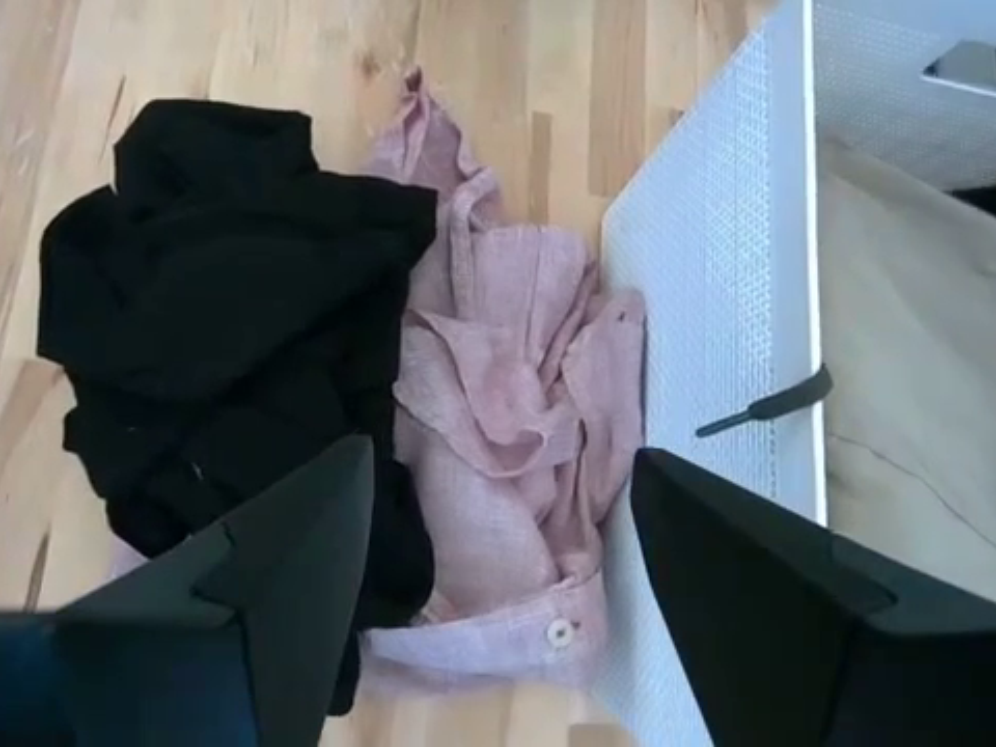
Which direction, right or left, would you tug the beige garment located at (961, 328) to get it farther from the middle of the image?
right
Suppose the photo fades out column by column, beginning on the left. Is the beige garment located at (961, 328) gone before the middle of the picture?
no
